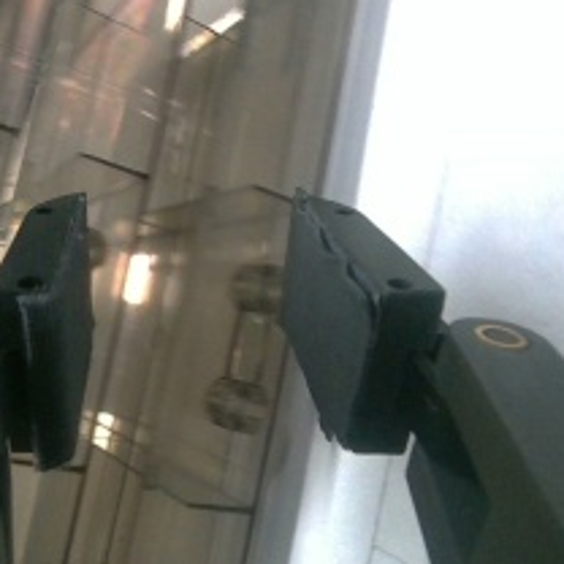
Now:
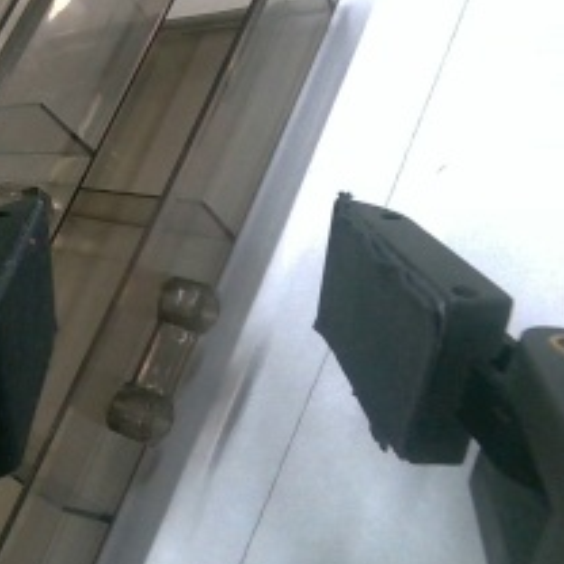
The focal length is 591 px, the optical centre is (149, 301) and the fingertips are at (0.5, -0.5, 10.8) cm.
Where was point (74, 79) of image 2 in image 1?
[109, 126]
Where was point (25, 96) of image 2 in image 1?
[67, 153]
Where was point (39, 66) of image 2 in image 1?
[72, 127]
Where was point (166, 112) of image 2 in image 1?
[224, 111]
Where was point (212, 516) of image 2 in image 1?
[341, 495]
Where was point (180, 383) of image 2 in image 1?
[268, 368]
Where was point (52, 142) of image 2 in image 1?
[103, 182]
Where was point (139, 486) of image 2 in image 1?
[275, 477]
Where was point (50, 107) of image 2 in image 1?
[91, 153]
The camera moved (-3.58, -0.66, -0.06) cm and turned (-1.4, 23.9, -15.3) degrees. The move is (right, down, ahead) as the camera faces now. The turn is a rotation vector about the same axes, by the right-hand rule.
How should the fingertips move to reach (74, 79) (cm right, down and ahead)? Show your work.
Match in image 1: (109, 126)
Lens distortion: small
With the camera's turn undone = (109, 126) rotated by (1.4, -23.9, 15.3) degrees = (-101, 50)
Shift in x = -101 − 74 = -175 px
Pixels from centre = -101 − 149 = -250 px
Depth = (focal length × move right − pixels from centre × move ahead) / shift = (591 × (-3.58) − (-250) × (-0.06)) / (-175) = (-2115.78 − 15) / (-175) = -2130.78 / (-175) = 12.2 cm
Right of the camera = (x − centre x) × depth / focal length = (74 − 149) × 12.2 / 591 = -1.5 cm
Down from the camera = (y − centre y) × depth / focal length = (79 − 301) × 12.2 / 591 = -4.6 cm
Offset = (right, down, depth) − fingertips = (-1.5, -4.6, 12.2) − (0.5, -0.5, 10.8) = (-2.0, -4.1, 1.4) cm
Between the fingers? no
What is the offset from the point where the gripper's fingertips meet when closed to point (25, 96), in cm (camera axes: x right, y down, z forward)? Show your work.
Match in image 1: (67, 153)
Lens distortion: small
With the camera's turn undone = (67, 153) rotated by (1.4, -23.9, 15.3) degrees = (-161, 59)
Shift in x = -161 − 25 = -186 px
Pixels from centre = -161 − 149 = -310 px
Depth = (focal length × move right − pixels from centre × move ahead) / shift = (591 × (-3.58) − (-310) × (-0.06)) / (-186) = (-2115.78 − 18.6) / (-186) = -2134.38 / (-186) = 11.5 cm
Right of the camera = (x − centre x) × depth / focal length = (25 − 149) × 11.5 / 591 = -2.4 cm
Down from the camera = (y − centre y) × depth / focal length = (96 − 301) × 11.5 / 591 = -4.0 cm
Offset = (right, down, depth) − fingertips = (-2.4, -4.0, 11.5) − (0.5, -0.5, 10.8) = (-2.9, -3.5, 0.7) cm
Between the fingers? no
